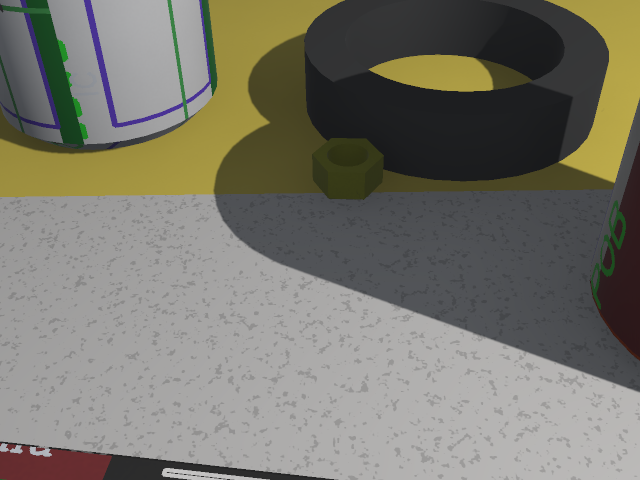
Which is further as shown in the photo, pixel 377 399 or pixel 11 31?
pixel 11 31

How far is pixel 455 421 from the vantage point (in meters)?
0.163

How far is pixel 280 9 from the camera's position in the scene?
34.2 centimetres

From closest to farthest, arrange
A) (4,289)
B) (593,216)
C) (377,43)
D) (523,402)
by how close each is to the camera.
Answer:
(523,402), (4,289), (593,216), (377,43)

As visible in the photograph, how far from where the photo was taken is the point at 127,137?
244 millimetres

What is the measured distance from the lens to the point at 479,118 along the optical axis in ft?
0.720

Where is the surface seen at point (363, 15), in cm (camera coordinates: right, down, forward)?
(1.6, -8.4, 27.7)

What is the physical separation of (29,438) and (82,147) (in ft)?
0.381

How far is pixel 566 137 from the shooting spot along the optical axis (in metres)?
0.236

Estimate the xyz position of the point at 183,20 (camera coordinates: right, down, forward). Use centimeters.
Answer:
(-4.4, -7.1, 23.7)

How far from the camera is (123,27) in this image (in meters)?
0.222

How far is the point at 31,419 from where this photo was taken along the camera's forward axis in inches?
6.51

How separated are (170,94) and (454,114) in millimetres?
94

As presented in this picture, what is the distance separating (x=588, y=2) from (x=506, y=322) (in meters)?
0.219

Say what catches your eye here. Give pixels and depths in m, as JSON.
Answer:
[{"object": "nut", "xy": [344, 177], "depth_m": 0.222}]

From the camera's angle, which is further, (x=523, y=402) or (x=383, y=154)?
(x=383, y=154)

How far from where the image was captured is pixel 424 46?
0.301 m

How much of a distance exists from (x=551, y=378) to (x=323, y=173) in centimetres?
9.1
